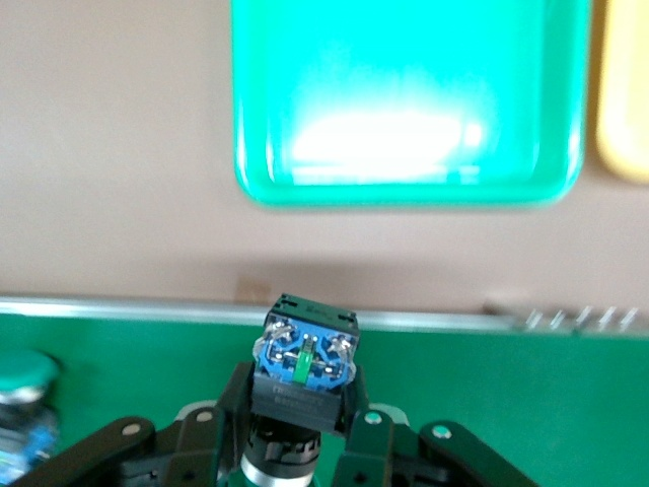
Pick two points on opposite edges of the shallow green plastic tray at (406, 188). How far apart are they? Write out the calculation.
Real size ≈ 25.1 cm
Edge pixels: (233, 103), (584, 103)
Apparent size = 584 - 233 = 351 px
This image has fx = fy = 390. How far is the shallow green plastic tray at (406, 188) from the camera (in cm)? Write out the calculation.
Distance = focal length * real size / apparent size = 390 * 25.1 / 351 = 27.9 cm
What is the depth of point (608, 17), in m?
0.266
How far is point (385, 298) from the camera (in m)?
0.320
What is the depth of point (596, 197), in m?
0.302
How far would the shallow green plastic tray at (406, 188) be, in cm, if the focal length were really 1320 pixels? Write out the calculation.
Distance = focal length * real size / apparent size = 1320 * 25.1 / 351 = 94.4 cm
